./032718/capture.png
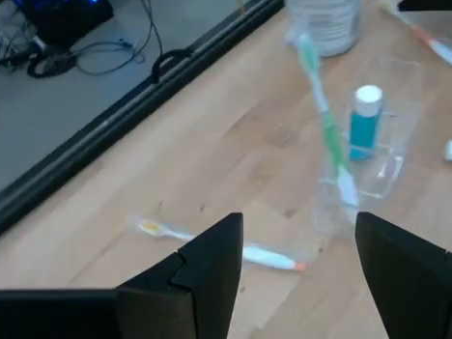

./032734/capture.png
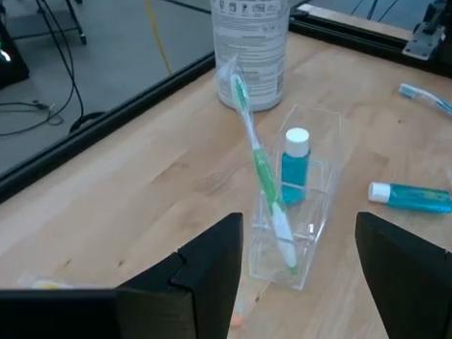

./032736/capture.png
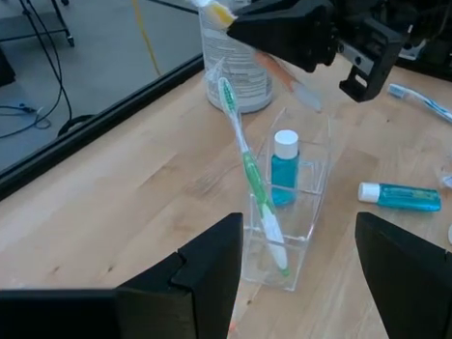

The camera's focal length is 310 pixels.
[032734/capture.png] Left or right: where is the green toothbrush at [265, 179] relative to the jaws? left
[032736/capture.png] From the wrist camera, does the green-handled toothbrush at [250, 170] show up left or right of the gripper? Pretty sure it's left.
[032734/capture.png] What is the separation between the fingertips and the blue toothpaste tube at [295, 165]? About 20.6 centimeters from the blue toothpaste tube at [295, 165].
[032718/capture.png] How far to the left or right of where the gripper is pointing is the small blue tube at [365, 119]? Just about 8.1 centimeters to the right.
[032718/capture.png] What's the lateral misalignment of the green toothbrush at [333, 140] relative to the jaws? Estimate: 4.4 centimeters to the right.
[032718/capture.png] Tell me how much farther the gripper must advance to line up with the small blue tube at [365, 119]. 20.0 centimeters.
